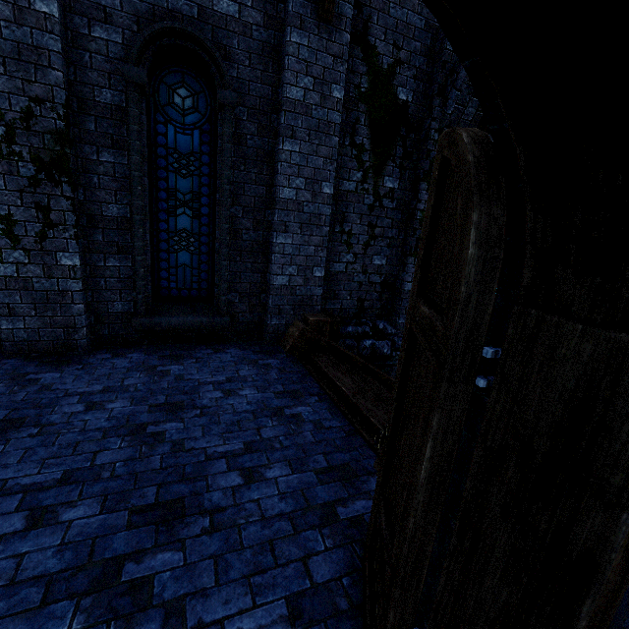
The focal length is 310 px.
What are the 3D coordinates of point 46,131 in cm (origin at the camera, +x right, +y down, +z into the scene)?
(-341, -233, 400)

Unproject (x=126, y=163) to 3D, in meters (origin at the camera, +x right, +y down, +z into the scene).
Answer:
(-2.77, -2.22, 4.63)

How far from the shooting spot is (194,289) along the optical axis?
19.3 feet

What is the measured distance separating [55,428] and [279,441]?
225cm

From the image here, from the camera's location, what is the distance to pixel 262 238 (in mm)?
5656

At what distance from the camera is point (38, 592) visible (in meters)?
1.82

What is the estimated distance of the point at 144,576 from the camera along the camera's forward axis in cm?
195

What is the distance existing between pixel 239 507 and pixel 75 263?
414 centimetres

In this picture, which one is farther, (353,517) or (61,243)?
(61,243)

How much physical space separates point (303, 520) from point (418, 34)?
767cm

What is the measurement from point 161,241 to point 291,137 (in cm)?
281

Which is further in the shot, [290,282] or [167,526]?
[290,282]

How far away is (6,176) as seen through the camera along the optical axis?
3980mm

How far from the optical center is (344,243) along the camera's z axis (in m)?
6.28

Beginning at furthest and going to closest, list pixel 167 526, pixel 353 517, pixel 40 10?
pixel 40 10, pixel 353 517, pixel 167 526

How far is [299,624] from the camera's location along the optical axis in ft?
5.88

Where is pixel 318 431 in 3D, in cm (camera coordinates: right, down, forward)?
(5, 132, 354)

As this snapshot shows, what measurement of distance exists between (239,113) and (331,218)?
7.51 feet

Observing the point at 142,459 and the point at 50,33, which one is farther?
the point at 50,33

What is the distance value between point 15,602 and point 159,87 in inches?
238

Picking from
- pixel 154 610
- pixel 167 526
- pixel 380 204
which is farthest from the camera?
pixel 380 204

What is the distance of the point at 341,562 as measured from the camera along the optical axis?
215 cm

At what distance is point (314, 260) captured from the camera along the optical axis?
5.84 m
